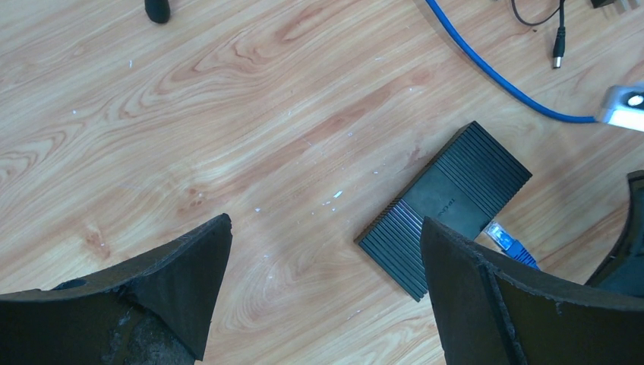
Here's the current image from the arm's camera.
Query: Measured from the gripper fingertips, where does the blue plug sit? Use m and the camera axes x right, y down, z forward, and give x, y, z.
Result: (0.155, 0.032, 0.121)
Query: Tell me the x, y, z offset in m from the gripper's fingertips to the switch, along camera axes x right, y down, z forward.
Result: (0.103, -0.007, 0.111)
